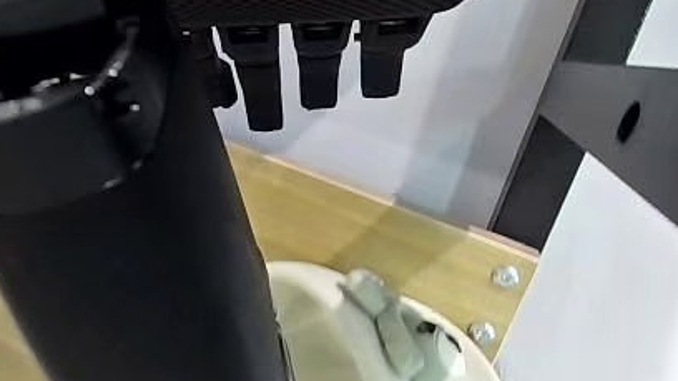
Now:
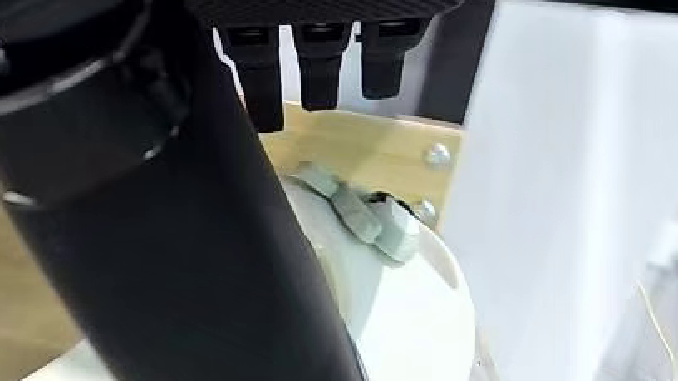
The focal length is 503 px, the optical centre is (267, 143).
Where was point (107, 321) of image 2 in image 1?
on the gripper
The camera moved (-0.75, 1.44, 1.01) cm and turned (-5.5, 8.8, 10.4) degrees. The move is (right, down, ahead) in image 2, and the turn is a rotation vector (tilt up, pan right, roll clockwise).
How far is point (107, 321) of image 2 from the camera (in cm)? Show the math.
Same point in image 1: it moves with the camera, so can't triangulate
Estimated depth ≈ 6.7 cm
